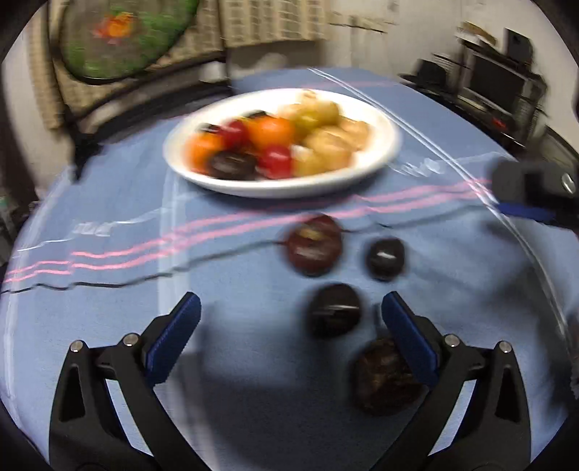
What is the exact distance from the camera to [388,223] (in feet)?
0.538

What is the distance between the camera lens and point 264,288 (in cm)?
13.5

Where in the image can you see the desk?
(108, 326)

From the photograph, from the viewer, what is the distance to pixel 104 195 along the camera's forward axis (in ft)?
0.691

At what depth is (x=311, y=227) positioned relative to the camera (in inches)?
5.58

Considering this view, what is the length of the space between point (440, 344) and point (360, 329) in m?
0.058

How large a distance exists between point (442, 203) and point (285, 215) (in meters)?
0.147

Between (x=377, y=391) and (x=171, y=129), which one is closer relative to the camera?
(x=377, y=391)

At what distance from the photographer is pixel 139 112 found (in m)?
0.307

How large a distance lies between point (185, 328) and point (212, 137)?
0.556 ft

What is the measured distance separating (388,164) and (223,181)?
0.169 m

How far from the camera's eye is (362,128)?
203 millimetres

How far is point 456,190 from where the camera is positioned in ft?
0.595

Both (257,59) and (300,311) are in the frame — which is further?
(257,59)

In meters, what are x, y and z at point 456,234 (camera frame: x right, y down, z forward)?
(0.141, 0.004, 0.150)

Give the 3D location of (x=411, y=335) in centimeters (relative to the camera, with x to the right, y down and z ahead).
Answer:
(5.0, 4.3, 7.4)

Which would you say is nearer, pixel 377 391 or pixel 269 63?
pixel 377 391

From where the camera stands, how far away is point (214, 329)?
0.390 feet
